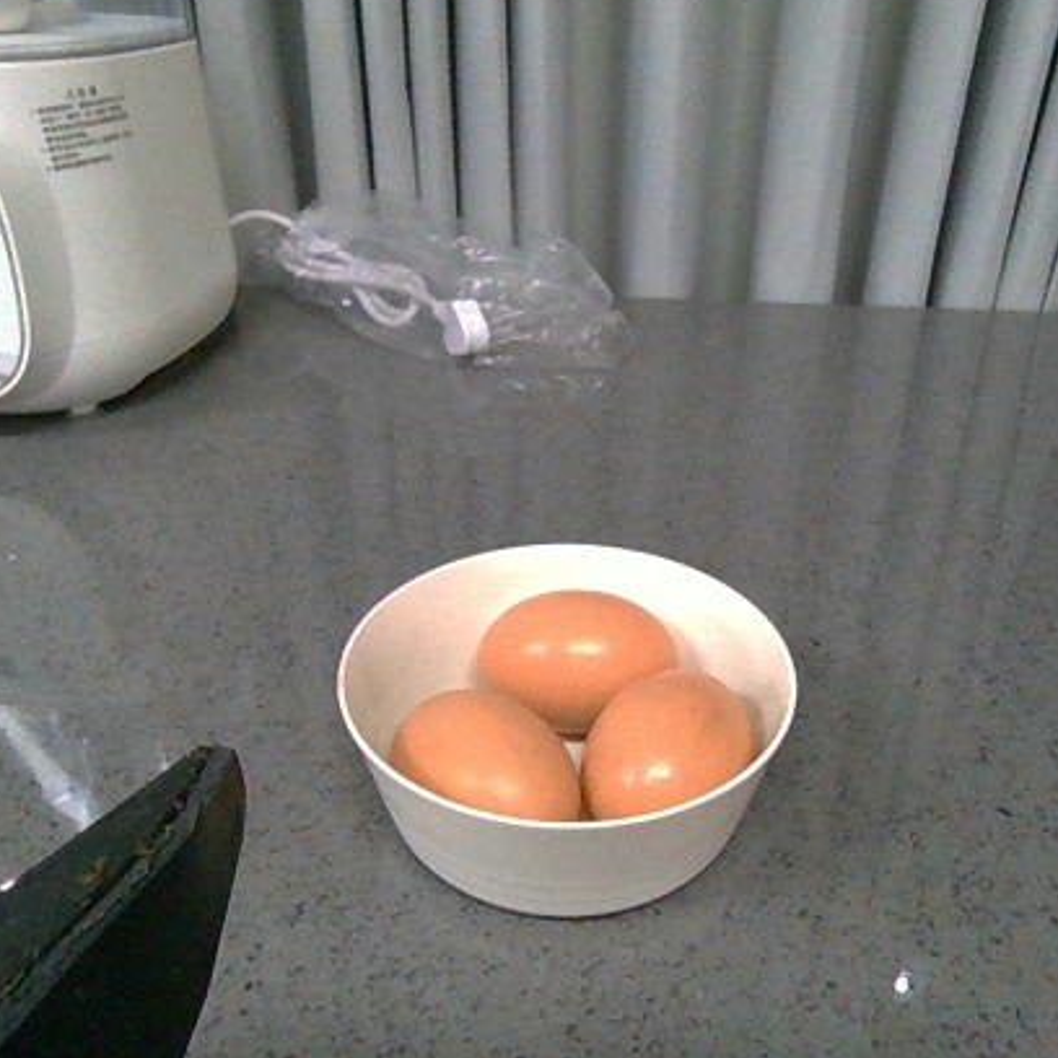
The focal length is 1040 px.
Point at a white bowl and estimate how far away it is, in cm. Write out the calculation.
Pixel: (413, 646)
Opposite edges: (364, 622), (742, 811)
Size in the image = √((742 − 364)² + (811 − 622)²) = 423 px
Real size ≈ 11.2 cm
Depth = focal length × real size / size in the image = 1040 × 11.2 / 423 = 27.5 cm
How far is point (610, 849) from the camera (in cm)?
23.3
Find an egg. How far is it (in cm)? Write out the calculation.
Pixel: (672, 737)
Opposite edges: (584, 760), (750, 718)
Size in the image = √((750 − 584)² + (760 − 718)²) = 171 px
Real size ≈ 4.4 cm
Depth = focal length × real size / size in the image = 1040 × 4.4 / 171 = 26.8 cm
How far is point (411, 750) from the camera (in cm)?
25.7
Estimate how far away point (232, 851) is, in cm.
9.9
